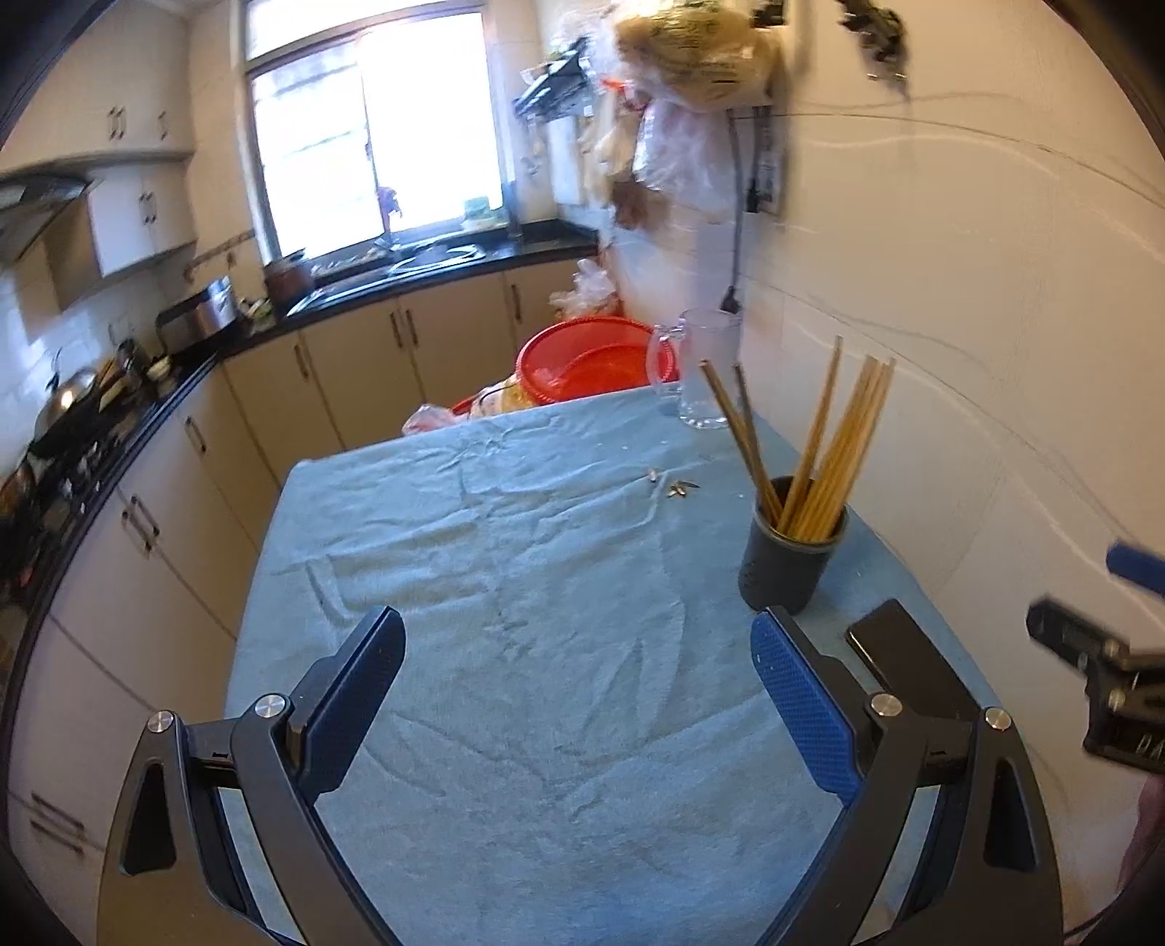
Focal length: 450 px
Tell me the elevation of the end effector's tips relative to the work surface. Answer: 0.222 metres.
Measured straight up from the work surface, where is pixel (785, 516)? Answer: 0.081 metres.
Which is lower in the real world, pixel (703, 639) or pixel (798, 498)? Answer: Pixel (703, 639).
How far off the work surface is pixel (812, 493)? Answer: 0.095 metres.
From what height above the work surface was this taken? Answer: 0.331 metres.
